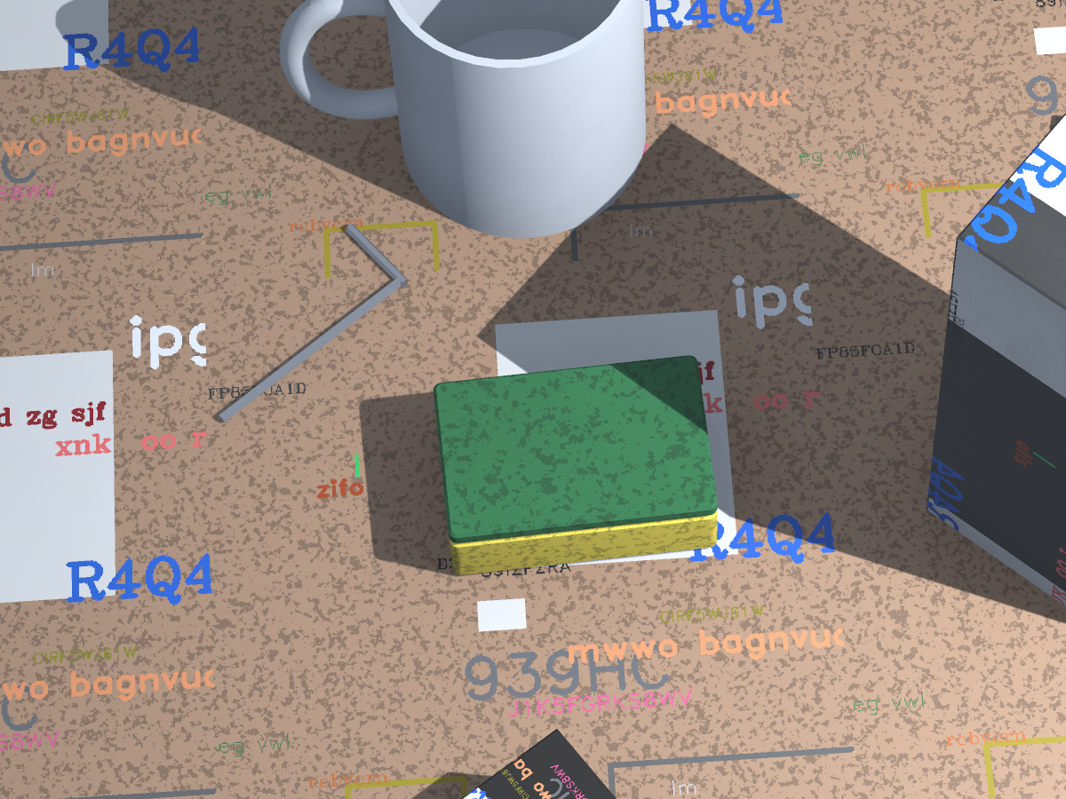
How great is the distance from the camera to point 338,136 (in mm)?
1462

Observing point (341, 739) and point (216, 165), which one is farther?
point (216, 165)

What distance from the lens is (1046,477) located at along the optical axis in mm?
1307

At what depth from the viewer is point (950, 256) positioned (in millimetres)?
1432

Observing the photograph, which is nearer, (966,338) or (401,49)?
(966,338)

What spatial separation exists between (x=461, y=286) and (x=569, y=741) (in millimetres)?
171

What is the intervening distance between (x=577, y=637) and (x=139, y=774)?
148 mm

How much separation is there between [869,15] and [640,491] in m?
0.22

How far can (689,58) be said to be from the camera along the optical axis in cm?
147.1

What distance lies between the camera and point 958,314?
1262mm

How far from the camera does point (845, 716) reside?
135.7 cm

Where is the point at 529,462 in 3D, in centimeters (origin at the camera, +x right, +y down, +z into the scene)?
(-0.1, 2.0, 136.7)

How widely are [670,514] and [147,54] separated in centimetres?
26.8

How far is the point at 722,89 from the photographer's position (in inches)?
57.68

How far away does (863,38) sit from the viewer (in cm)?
147.2

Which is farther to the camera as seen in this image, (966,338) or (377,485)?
(377,485)

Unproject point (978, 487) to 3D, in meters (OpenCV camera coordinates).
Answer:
(0.142, 0.028, 1.347)

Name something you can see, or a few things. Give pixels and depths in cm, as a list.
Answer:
- sponge [576, 464]: 136.6 cm
